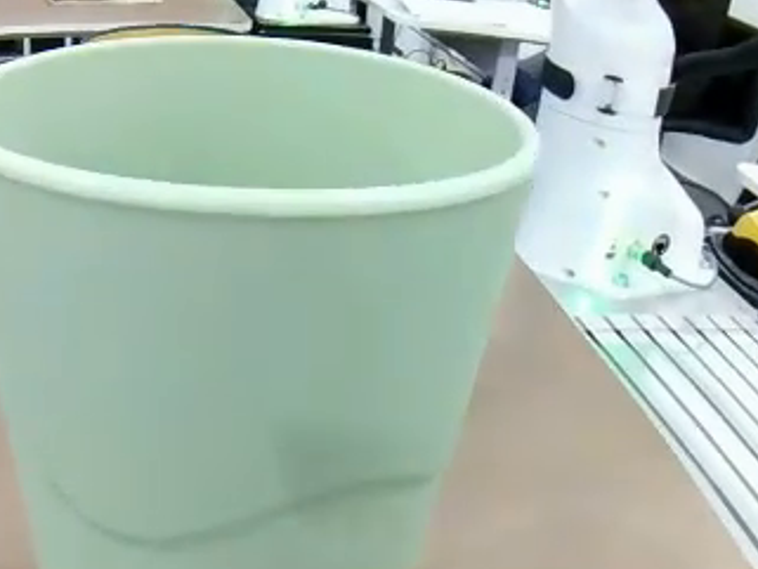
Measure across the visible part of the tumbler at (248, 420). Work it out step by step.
Physical size: about 6.9 cm
Edge pixels: (17, 470), (475, 372)
Size in the image = sqrt((475 - 17)^2 + (470 - 372)^2) = 468 px
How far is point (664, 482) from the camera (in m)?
0.305
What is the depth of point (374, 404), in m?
0.107
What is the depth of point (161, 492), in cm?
11.1
